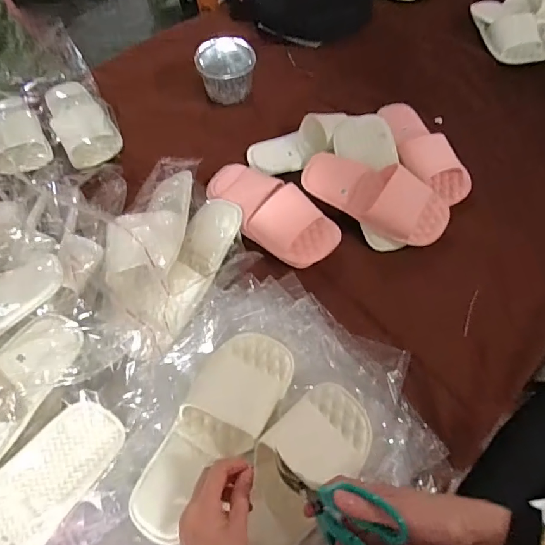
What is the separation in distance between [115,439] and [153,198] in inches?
13.35

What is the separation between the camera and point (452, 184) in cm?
71.6

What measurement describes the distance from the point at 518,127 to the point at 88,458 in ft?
2.819

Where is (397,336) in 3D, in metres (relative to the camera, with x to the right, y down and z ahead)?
(0.182, 0.092, 0.634)

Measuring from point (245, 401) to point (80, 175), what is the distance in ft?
1.440

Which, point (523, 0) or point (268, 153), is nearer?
point (268, 153)

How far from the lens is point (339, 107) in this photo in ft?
2.802

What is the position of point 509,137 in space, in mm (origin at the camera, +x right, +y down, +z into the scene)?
(430, -245, 759)

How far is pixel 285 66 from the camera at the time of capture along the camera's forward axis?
0.874 meters

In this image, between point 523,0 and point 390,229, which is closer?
point 390,229

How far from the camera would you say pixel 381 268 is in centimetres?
67.1

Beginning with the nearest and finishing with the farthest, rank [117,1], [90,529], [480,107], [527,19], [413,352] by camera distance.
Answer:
[90,529], [413,352], [480,107], [527,19], [117,1]

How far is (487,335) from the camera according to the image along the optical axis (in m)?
0.608

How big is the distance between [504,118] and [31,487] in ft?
2.991

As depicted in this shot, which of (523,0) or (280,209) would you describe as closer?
(280,209)

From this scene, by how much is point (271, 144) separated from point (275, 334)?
36.5 cm

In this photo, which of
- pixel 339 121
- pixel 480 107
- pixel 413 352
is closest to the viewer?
pixel 413 352

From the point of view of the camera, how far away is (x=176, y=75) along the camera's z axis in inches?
33.75

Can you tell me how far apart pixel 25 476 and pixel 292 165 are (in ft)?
1.868

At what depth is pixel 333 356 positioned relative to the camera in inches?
22.95

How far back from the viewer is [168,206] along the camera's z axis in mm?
658

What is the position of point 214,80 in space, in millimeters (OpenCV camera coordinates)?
(-112, -371, 817)

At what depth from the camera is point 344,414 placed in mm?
543
